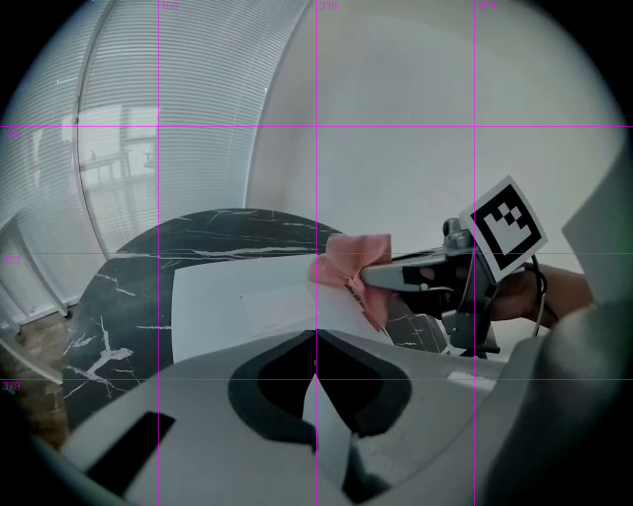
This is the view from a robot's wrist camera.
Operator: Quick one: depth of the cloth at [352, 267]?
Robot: 19.5 cm
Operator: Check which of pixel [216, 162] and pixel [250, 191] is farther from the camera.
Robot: Pixel [250, 191]
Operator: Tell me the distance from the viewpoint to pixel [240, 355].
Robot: 6.0 cm
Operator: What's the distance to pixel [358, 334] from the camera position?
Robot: 17.6 cm
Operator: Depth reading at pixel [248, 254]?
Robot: 31.8 cm
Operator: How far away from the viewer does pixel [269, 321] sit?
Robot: 15.3 cm
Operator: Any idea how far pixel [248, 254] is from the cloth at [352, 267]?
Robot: 23.4 cm
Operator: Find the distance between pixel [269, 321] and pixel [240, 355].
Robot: 9.8 cm
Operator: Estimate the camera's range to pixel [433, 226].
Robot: 56.4 cm
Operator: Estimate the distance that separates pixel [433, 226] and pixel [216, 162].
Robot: 126.5 cm
